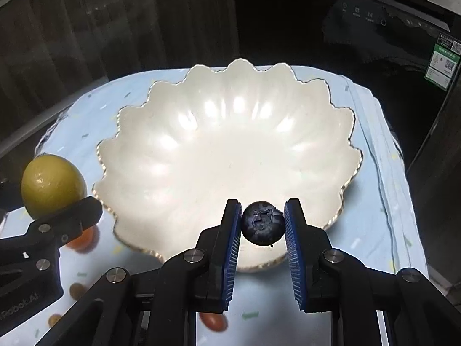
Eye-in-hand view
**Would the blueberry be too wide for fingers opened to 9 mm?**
yes

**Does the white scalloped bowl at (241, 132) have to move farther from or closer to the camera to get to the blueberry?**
closer

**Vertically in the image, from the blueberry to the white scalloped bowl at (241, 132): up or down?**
up

